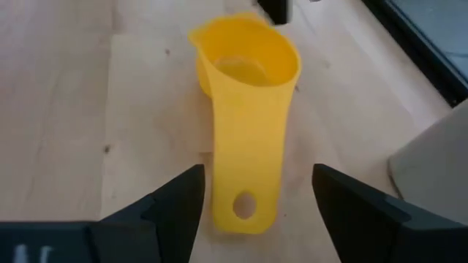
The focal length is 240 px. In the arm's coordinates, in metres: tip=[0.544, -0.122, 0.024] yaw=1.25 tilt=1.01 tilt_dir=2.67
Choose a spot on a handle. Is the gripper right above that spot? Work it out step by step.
Handle: at (245, 147)
Where the gripper would land: (257, 173)
Gap right in the picture ~ -0.008 m
Gap up in the picture ~ 0.010 m
Picture right, in the arm's axes = (cos(yaw), sin(yaw)) = (cos(1.25), sin(1.25)) = (0.315, 0.949)
Picture up, in the arm's axes = (-sin(yaw), cos(yaw)) = (-0.949, 0.315)
Move = gap right * picture right + gap up * picture up = -0.008 * (0.315, 0.949) + 0.010 * (-0.949, 0.315) = (-0.012, -0.004) m
New position = tip + move = (0.544, -0.122) + (-0.012, -0.004) = (0.532, -0.126) m
Distance to move = sqrt((-0.012)**2 + (-0.004)**2) = 0.013 m
Lined up (within 0.02 m)? 0.013 < 0.02, so yes
